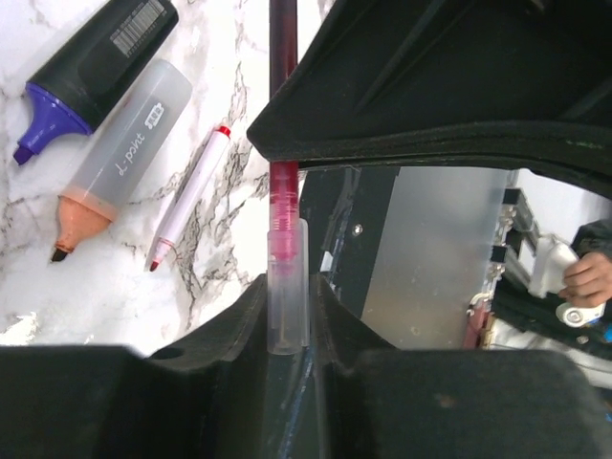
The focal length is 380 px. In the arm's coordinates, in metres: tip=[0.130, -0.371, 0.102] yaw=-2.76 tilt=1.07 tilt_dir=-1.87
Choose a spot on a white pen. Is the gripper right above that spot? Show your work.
White pen: at (170, 231)
Where the gripper would land: (178, 255)
Gap right in the picture ≈ -0.007 m
Gap up in the picture ≈ 0.015 m
Picture right, in the arm's axes = (cos(yaw), sin(yaw)) = (cos(-2.76), sin(-2.76)) = (-0.928, -0.372)
Picture up, in the arm's axes = (-sin(yaw), cos(yaw)) = (0.372, -0.928)
Move = gap right × picture right + gap up × picture up = -0.007 × (-0.928, -0.372) + 0.015 × (0.372, -0.928) = (0.012, -0.011) m
New position = tip + move = (0.130, -0.371) + (0.012, -0.011) = (0.142, -0.382) m
Distance to move = √(0.012² + (-0.011)²) = 0.016 m
Lined up (within 0.02 m)? 0.016 < 0.02, so yes
